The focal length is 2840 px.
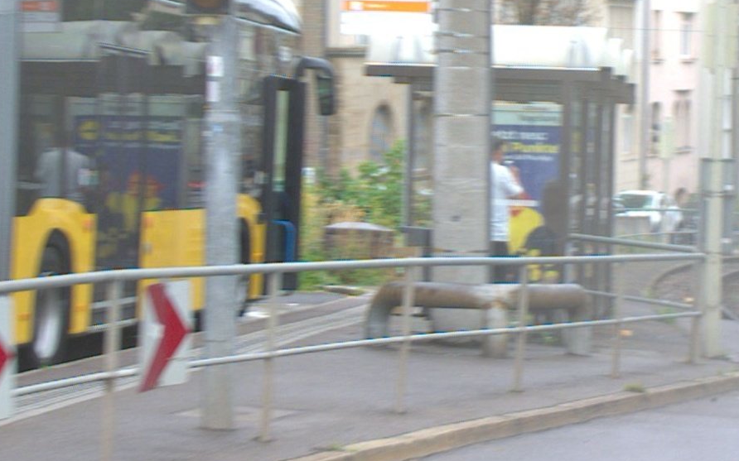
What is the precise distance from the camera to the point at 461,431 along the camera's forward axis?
53.9 feet

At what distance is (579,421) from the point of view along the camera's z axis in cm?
1778

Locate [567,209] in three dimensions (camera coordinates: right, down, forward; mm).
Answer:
(1994, -210, 28603)

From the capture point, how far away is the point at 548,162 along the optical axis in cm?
2860

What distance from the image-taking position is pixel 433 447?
15.3 metres

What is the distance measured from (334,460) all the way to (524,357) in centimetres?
711

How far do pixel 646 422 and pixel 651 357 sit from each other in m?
4.96

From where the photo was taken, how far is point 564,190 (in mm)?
28596

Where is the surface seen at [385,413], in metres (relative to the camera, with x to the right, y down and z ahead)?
(0.10, 1.10, 17.17)

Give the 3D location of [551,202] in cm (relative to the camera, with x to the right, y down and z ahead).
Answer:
(183, -28, 2863)

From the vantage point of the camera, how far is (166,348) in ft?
42.7

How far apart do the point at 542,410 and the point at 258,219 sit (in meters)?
6.81

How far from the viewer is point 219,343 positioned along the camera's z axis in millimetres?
13400

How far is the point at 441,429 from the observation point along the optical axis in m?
16.6

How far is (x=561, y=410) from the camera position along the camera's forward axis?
1828 cm
